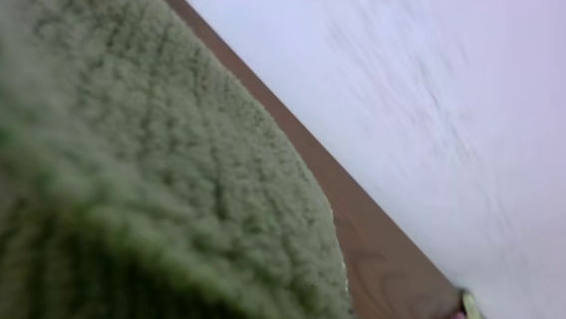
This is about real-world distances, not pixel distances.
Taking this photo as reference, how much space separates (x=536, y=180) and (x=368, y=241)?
23.4cm

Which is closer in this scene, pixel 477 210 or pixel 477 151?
pixel 477 151

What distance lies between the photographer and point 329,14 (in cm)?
29.5

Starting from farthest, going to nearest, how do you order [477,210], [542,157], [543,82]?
1. [477,210]
2. [542,157]
3. [543,82]

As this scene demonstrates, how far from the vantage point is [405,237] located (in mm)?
582

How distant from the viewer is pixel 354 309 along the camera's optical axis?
0.434 meters

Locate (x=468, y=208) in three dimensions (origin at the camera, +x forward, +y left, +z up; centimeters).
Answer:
(49.7, -28.9, -7.7)

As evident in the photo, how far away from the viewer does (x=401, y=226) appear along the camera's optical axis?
0.597 meters

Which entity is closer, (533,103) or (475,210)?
(533,103)

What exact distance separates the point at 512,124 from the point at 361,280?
0.904 ft

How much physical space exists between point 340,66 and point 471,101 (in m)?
0.144

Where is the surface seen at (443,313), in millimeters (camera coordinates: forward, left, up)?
(670, -336, -322)

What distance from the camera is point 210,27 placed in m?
0.323

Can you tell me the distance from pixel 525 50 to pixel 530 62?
0.015m

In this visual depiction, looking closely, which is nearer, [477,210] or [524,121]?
[524,121]

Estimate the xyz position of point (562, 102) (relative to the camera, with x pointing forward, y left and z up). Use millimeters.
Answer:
(307, -274, 56)

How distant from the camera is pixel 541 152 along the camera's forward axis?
365 millimetres

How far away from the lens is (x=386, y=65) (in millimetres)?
326

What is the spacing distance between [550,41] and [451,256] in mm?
506

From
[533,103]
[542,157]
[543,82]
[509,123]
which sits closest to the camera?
[543,82]

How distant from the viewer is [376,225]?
51.0cm

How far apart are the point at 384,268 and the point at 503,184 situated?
211mm

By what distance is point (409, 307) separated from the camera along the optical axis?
21.90 inches
